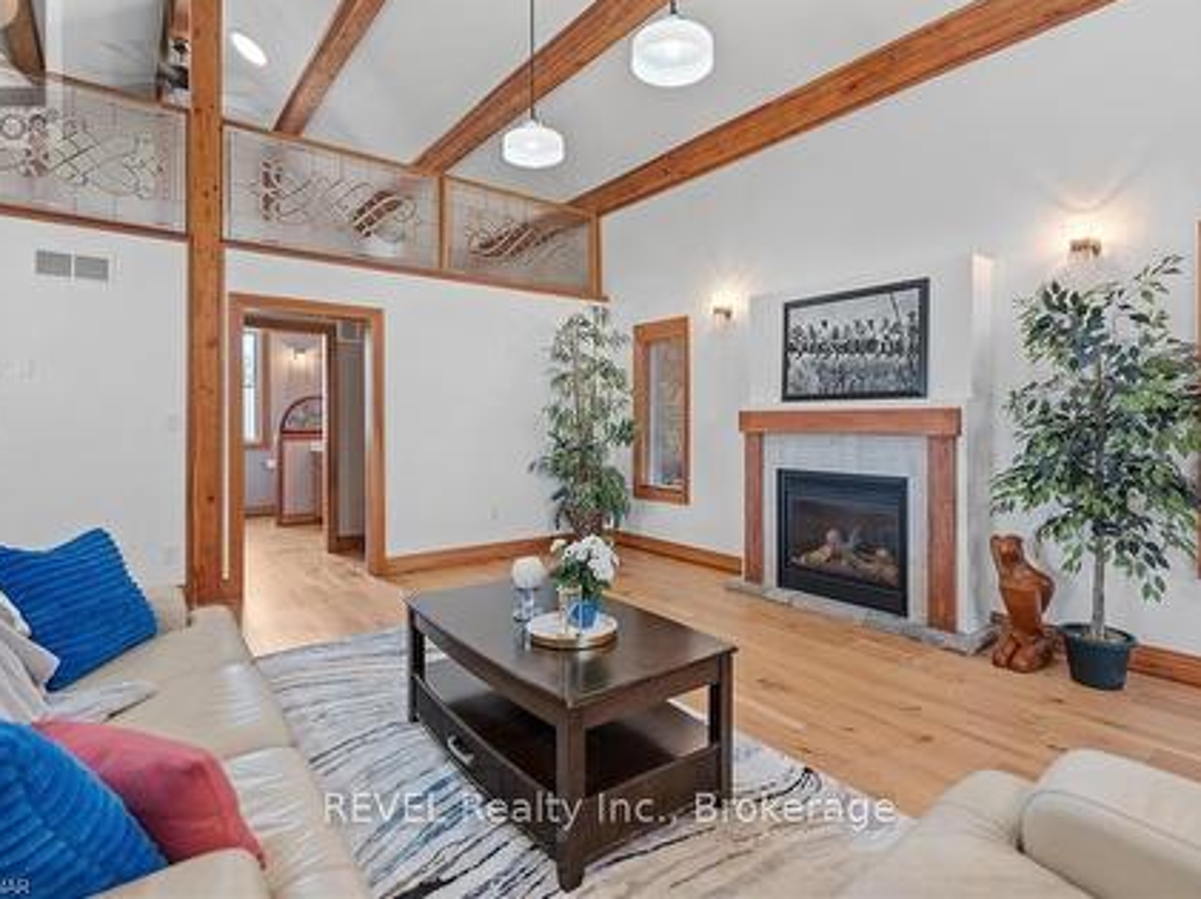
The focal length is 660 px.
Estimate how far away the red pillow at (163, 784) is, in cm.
105.4
